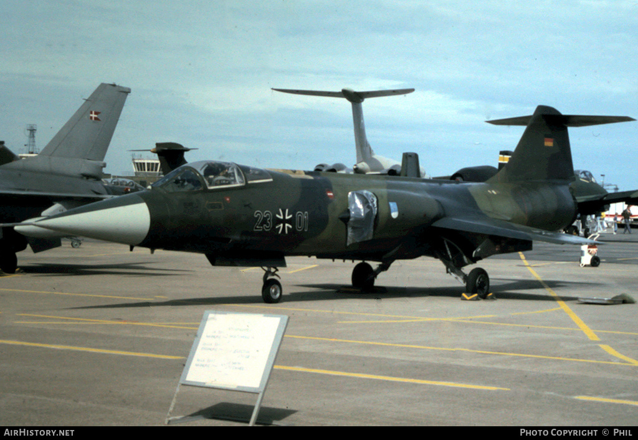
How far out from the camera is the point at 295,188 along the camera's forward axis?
14.3 m

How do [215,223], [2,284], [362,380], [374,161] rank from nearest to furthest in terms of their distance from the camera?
[362,380] → [215,223] → [2,284] → [374,161]

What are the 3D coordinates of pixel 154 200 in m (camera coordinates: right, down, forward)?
(-2.89, -0.34, 12.16)

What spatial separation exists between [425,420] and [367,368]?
2.25m

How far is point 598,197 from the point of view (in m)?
36.5

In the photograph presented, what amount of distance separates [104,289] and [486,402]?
40.8 feet

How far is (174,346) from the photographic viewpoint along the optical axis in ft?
30.5

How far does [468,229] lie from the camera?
1543 cm

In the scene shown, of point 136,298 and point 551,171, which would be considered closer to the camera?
point 136,298

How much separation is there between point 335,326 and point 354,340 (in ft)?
4.68

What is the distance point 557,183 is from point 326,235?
858 cm

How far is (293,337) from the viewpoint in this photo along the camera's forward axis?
33.1 feet

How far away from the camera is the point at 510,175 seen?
19438mm

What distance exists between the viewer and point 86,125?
2277 cm

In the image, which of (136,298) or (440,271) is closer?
(136,298)

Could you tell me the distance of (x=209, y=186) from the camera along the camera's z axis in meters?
12.9

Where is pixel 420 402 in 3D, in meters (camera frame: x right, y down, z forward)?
(0.93, 1.67, 6.34)

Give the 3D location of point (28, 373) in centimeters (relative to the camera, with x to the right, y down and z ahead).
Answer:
(-307, 162, 731)

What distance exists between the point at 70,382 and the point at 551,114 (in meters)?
16.2

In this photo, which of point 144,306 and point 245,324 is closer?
point 245,324

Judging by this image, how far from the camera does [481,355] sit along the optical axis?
894cm

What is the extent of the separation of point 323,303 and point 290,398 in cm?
816

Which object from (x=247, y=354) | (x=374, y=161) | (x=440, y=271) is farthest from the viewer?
(x=374, y=161)
